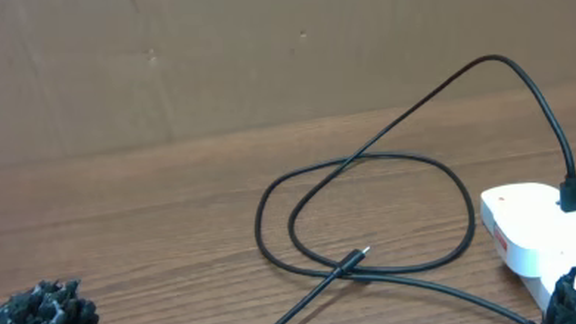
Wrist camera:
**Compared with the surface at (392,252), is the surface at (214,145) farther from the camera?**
Yes.

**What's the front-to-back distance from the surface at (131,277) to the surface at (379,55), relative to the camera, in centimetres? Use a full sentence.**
From the viewpoint, the surface at (379,55) is farther than the surface at (131,277) by approximately 18.7 cm.

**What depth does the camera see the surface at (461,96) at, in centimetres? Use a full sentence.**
Measured from the camera, the surface at (461,96) is 61.8 cm away.

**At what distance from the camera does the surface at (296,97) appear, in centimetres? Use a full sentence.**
The estimated depth of the surface at (296,97) from the camera is 62.9 cm.

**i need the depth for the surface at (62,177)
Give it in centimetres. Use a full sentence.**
The range from the camera to the surface at (62,177) is 61.5 cm.

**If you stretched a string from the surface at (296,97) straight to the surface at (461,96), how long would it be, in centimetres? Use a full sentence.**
The estimated distance from the surface at (461,96) to the surface at (296,97) is 21.9 cm.

